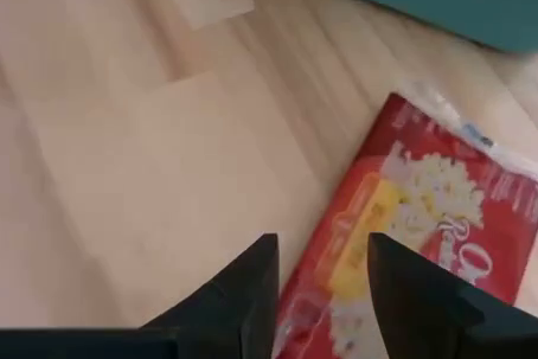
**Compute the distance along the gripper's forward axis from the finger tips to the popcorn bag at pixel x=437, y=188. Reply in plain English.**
Ignoring sideways offset, the popcorn bag at pixel x=437, y=188 is ahead of the fingertips along the gripper's pointing direction by 9.0 cm.

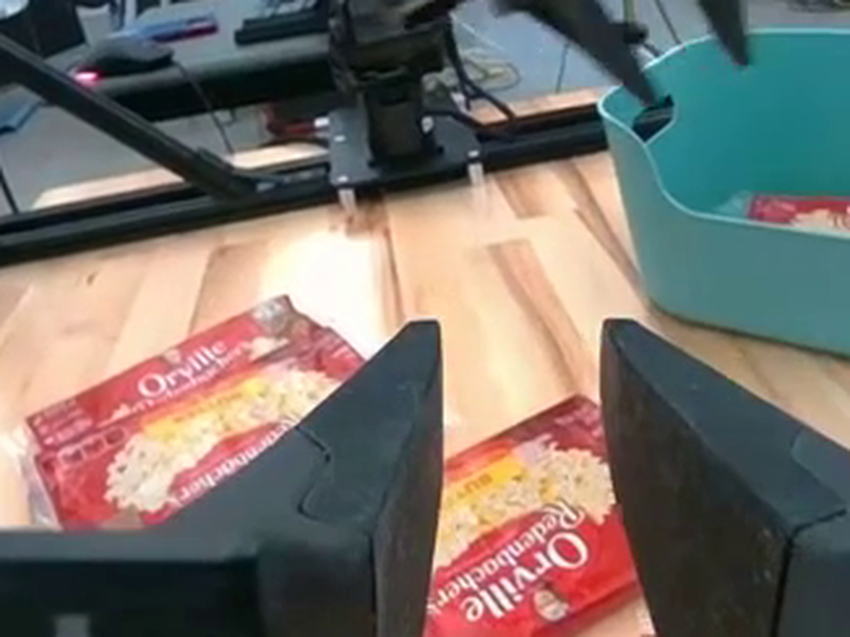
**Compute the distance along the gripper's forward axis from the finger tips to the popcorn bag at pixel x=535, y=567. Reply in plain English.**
Ignoring sideways offset, the popcorn bag at pixel x=535, y=567 is ahead of the fingertips along the gripper's pointing direction by 14.9 cm.

